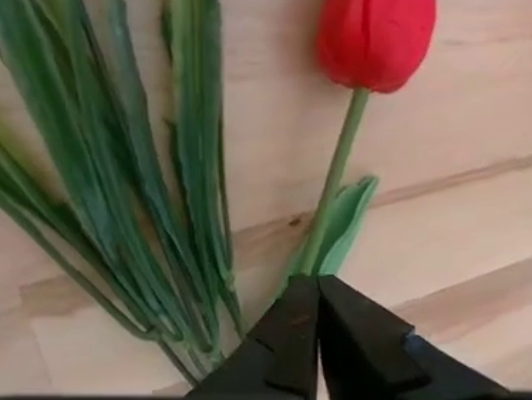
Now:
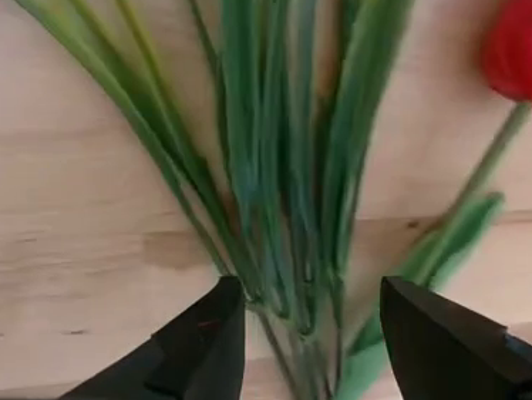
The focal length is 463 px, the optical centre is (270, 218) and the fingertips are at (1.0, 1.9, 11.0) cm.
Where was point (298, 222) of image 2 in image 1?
[169, 245]
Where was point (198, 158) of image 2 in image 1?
[54, 202]
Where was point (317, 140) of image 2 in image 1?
[174, 163]
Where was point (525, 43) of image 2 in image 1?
[341, 36]
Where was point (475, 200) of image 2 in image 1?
[345, 187]
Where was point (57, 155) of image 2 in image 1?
out of view
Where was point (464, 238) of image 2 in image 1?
[348, 225]
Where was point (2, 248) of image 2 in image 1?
out of view
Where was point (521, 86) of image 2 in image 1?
[351, 75]
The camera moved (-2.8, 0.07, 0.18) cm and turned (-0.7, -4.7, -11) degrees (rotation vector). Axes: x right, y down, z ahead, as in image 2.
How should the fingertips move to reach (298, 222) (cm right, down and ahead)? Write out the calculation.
Same point in image 1: (169, 245)
Lens distortion: small
With the camera's turn undone = (169, 245) rotated by (0.7, 4.7, 11) degrees = (205, 223)
Shift in x = 205 - 298 = -93 px
Pixels from centre = 205 - 270 = -65 px
Depth = (focal length · move right - pixels from centre · move ahead) / shift = (463 · (-2.8) - (-65) · 0.18) / (-93) = (-1296.4 - (-11.7)) / (-93) = -1284.7 / (-93) = 13.8 cm
Right of the camera = (x - centre x) · depth / focal length = (298 - 270) · 13.8 / 463 = 0.8 cm
Down from the camera = (y - centre y) · depth / focal length = (222 - 218) · 13.8 / 463 = 0.1 cm
Offset = (right, down, depth) - fingertips = (0.8, 0.1, 13.8) - (1.0, 1.9, 11.0) = (-0.2, -1.8, 2.8) cm
Between the fingers? no
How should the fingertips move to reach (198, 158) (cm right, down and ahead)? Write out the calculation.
Same point in image 1: (54, 202)
Lens distortion: small
With the camera's turn undone = (54, 202) rotated by (0.7, 4.7, 11) degrees = (105, 161)
Shift in x = 105 - 198 = -93 px
Pixels from centre = 105 - 270 = -165 px
Depth = (focal length · move right - pixels from centre · move ahead) / shift = (463 · (-2.8) - (-165) · 0.18) / (-93) = (-1296.4 - (-29.7)) / (-93) = -1266.7 / (-93) = 13.6 cm
Right of the camera = (x - centre x) · depth / focal length = (198 - 270) · 13.6 / 463 = -2.1 cm
Down from the camera = (y - centre y) · depth / focal length = (158 - 218) · 13.6 / 463 = -1.8 cm
Offset = (right, down, depth) - fingertips = (-2.1, -1.8, 13.6) - (1.0, 1.9, 11.0) = (-3.1, -3.7, 2.6) cm
Between the fingers? no
